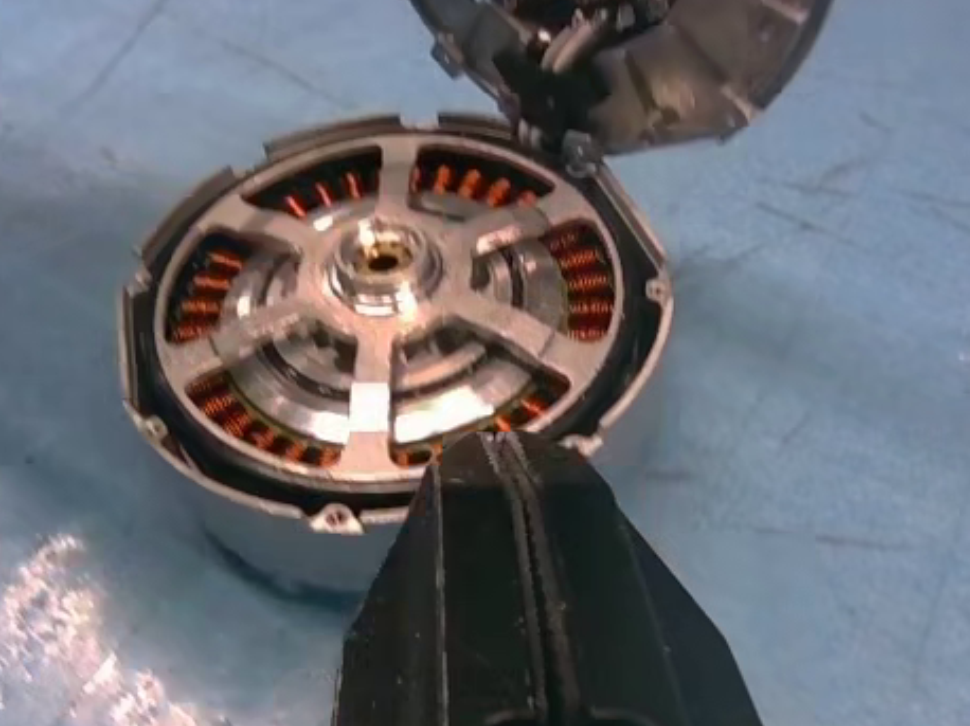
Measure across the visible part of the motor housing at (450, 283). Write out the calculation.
Physical span ~ 9.1 cm
Opposite edges: (163, 459), (617, 182)
Span in the image = sqrt((617 - 163)**2 + (459 - 182)**2) = 532 px
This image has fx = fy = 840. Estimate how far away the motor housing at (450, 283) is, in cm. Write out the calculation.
Depth = focal length * physical span / span in the image = 840 * 9.1 / 532 = 14.4 cm
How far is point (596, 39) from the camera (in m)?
0.137
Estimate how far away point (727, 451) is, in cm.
15.2
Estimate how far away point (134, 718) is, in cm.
13.1
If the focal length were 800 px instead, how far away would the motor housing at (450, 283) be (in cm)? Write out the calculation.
Depth = focal length * physical span / span in the image = 800 * 9.1 / 532 = 13.7 cm
